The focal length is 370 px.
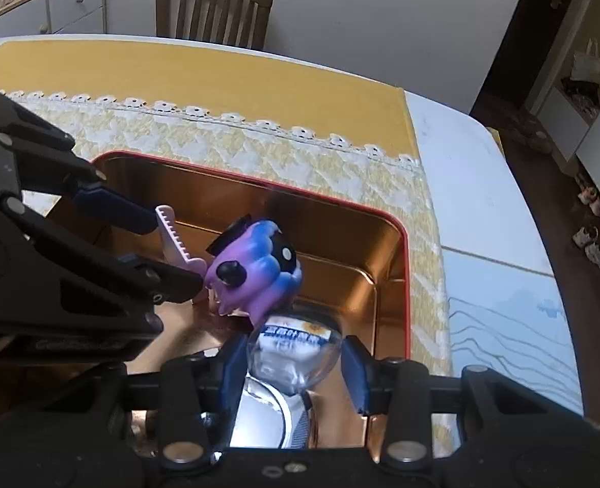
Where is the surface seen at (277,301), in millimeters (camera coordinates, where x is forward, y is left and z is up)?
(174, 10, -26)

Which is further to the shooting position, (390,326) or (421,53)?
(421,53)

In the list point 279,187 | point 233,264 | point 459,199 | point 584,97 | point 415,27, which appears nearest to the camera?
point 233,264

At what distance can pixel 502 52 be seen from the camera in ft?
7.462

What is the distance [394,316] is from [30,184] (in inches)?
7.09

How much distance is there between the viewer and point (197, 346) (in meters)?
0.197

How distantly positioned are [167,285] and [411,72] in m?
1.182

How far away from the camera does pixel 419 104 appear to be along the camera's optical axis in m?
0.458

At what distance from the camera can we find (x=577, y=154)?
194.5 cm

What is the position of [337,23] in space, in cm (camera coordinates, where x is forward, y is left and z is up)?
(101.4, -11.5, 67.3)

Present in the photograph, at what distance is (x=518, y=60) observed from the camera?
7.530 feet

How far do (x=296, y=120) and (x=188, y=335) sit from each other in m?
0.246

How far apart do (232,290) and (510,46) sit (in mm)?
2994

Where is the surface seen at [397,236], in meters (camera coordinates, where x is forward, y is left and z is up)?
(0.201, -0.052, 0.004)

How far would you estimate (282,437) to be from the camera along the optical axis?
0.139 metres

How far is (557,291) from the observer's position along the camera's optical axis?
288 millimetres

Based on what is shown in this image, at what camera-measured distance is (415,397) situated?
7.7 cm

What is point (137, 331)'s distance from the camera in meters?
0.109

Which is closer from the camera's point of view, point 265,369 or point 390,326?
point 265,369

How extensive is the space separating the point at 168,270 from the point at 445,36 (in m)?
1.176

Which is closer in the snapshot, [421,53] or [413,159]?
[413,159]

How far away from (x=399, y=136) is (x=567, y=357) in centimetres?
27.3

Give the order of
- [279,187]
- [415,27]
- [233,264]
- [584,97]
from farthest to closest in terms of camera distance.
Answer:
[584,97] → [415,27] → [279,187] → [233,264]
